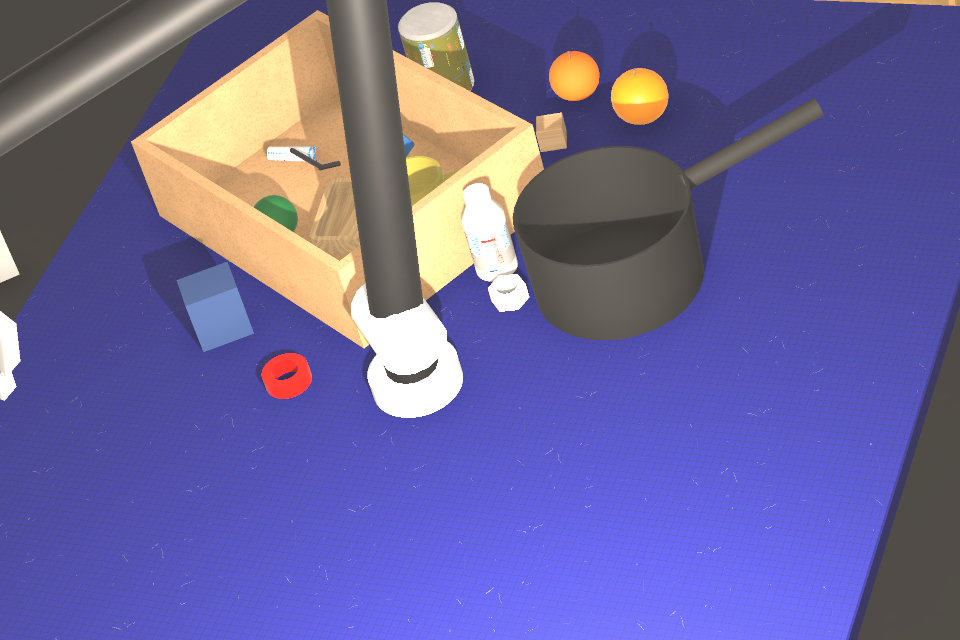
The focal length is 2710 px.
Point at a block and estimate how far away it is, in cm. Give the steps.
Pixel: (215, 306)
Opposite edges: (202, 271), (228, 342)
Size in the image = √((228 - 202)² + (342 - 271)²) = 76 px
Physical size ≈ 8.7 cm
Depth = focal length × physical size / size in the image = 2710 × 8.7 / 76 = 310.2 cm
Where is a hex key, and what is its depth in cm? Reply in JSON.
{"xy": [313, 161], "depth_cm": 329.5}
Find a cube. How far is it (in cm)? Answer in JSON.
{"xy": [551, 132], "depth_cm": 324.6}
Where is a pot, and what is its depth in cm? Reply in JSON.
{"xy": [621, 223], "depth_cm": 313.7}
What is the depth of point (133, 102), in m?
4.878
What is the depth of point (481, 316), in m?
3.079
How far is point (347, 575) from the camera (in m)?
2.832
